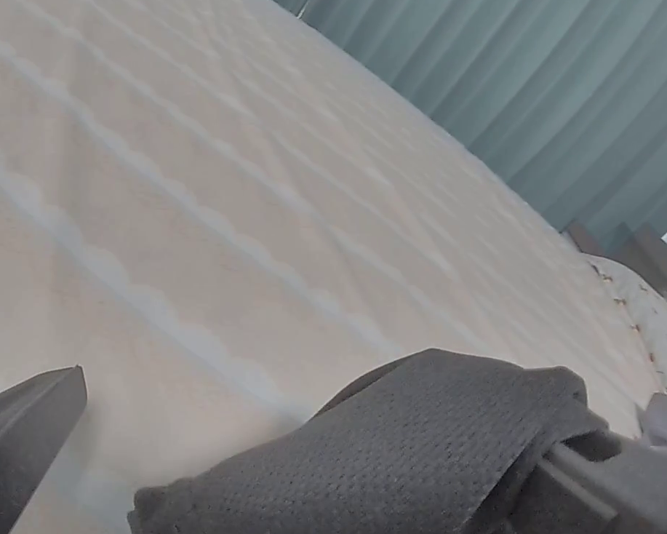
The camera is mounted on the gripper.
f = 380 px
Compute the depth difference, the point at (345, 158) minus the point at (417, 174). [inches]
-5.3
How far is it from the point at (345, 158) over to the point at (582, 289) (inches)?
27.6
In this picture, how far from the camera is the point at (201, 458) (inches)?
5.3
